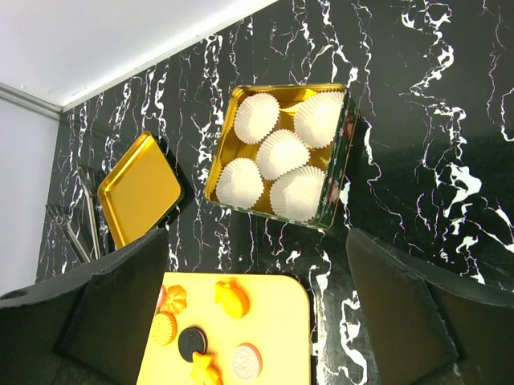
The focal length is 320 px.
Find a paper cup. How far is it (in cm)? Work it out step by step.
Position in the image: (283, 152)
Opposite edges: (257, 164), (302, 142)
Apparent span = sqrt((302 - 257)^2 + (164 - 142)^2) = 50 px
True span: about 6.8 cm
Depth = focal length * true span / apparent span = 320 * 6.8 / 50 = 43.5 cm
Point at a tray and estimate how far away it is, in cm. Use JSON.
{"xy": [141, 190], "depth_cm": 58.2}
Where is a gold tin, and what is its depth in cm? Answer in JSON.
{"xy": [331, 158], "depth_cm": 34.7}
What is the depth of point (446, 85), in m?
0.35
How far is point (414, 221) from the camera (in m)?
0.34
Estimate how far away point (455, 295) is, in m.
0.07
